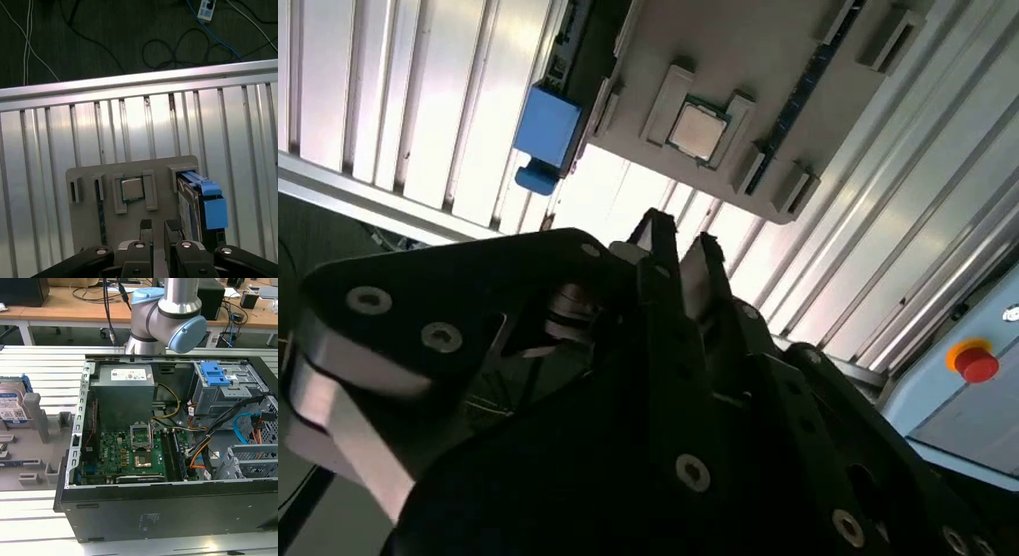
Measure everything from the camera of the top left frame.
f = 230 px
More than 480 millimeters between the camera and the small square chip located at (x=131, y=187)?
No

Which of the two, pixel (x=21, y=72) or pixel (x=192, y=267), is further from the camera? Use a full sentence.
Between pixel (x=21, y=72) and pixel (x=192, y=267), the more distant from the lens is pixel (x=21, y=72).

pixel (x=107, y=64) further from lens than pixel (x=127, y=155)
Yes

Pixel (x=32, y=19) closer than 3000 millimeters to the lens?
Yes

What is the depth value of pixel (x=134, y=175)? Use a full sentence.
The range from the camera to pixel (x=134, y=175) is 357 millimeters.

